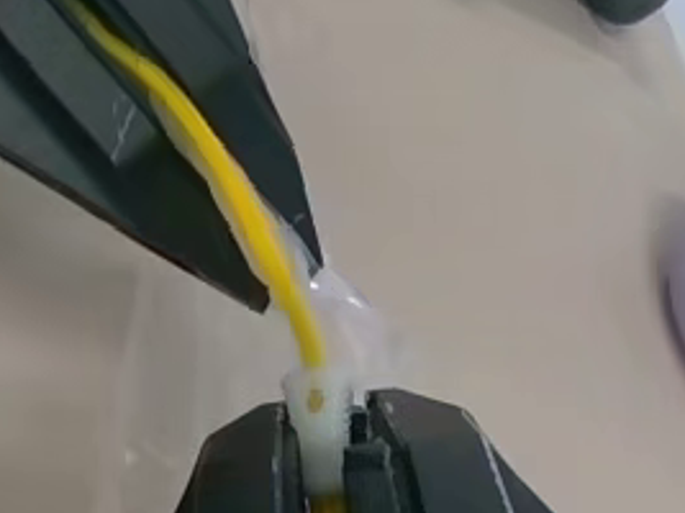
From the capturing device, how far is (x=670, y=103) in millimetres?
711

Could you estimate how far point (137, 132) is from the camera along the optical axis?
129 mm

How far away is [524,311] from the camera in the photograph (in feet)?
1.372

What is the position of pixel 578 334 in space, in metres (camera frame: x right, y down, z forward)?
(0.101, 0.034, 0.447)

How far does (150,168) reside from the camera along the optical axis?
0.131 m

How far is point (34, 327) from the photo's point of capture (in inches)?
8.78

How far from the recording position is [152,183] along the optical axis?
5.18 inches

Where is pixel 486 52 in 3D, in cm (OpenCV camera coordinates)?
(6.7, -9.6, 50.0)

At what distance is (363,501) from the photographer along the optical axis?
0.074 m

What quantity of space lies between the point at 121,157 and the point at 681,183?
0.575 m

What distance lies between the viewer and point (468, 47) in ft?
1.595

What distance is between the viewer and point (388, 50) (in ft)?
1.391

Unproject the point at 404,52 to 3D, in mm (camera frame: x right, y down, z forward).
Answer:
(24, -84, 435)
